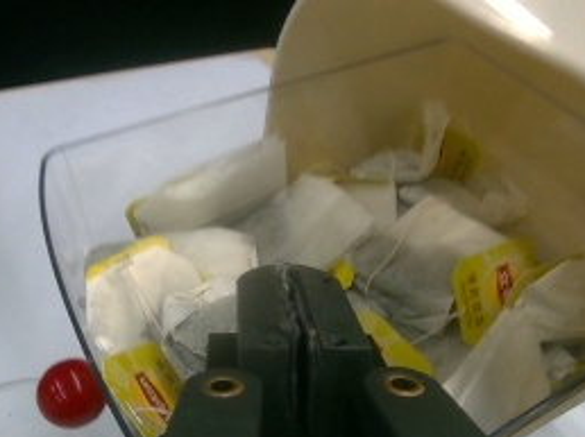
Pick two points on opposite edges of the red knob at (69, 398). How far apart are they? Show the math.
Real size: about 1.7 cm
Edge pixels: (53, 364), (83, 425)
Apparent size = sqrt((83 - 53)^2 + (425 - 364)^2) = 68 px
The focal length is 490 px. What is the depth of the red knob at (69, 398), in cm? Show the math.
Distance = focal length * real size / apparent size = 490 * 1.7 / 68 = 12.2 cm
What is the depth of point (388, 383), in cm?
7.2
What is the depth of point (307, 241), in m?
0.163
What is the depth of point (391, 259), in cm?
15.6
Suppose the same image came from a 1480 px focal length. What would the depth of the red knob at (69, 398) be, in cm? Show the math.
Distance = focal length * real size / apparent size = 1480 * 1.7 / 68 = 37.0 cm
